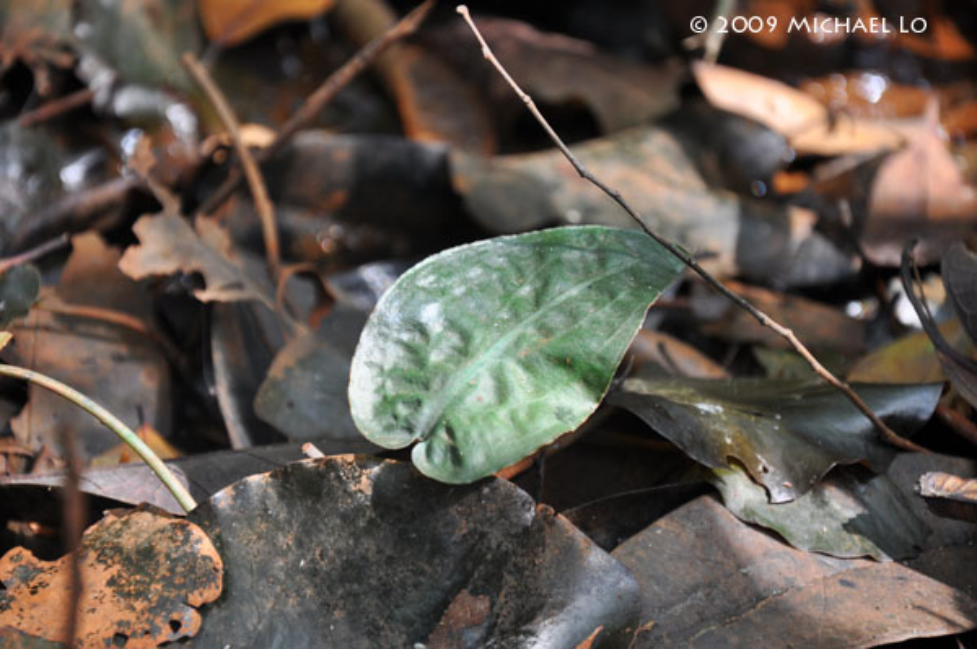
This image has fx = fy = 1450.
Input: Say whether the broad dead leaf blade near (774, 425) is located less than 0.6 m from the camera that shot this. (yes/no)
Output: yes
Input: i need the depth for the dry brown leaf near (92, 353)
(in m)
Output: 0.346 m
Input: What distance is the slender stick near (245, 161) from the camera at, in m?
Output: 0.400 m
